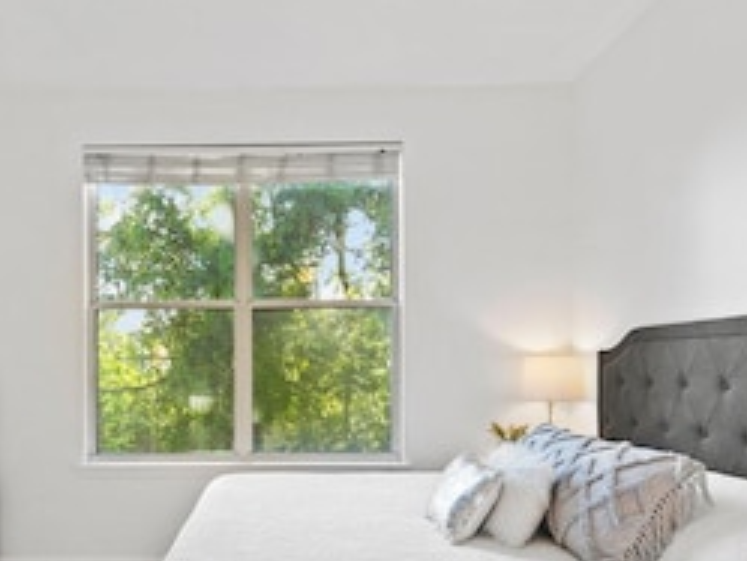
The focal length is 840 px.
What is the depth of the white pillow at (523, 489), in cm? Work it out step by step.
Opposite edges: (520, 444), (518, 548)
True size ≈ 27.4 cm
Size in the image = √((520 - 518)² + (548 - 444)²) = 104 px
Depth = focal length · true size / size in the image = 840 · 27.4 / 104 = 221.3 cm
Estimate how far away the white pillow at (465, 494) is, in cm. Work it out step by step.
Opposite edges: (482, 460), (444, 539)
True size ≈ 23.4 cm
Size in the image = √((482 - 444)² + (539 - 460)²) = 88 px
Depth = focal length · true size / size in the image = 840 · 23.4 / 88 = 223.4 cm
